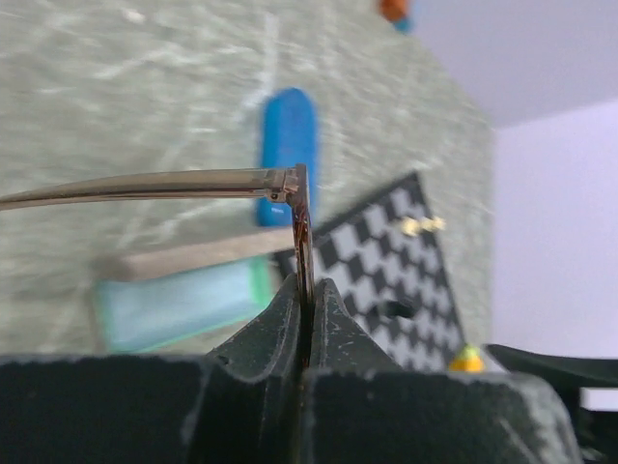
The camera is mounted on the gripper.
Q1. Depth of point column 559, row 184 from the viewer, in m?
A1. 0.843

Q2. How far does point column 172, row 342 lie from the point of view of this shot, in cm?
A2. 36.1

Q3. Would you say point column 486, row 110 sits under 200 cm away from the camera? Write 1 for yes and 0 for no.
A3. 1

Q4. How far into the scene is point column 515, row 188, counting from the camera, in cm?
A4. 90.6

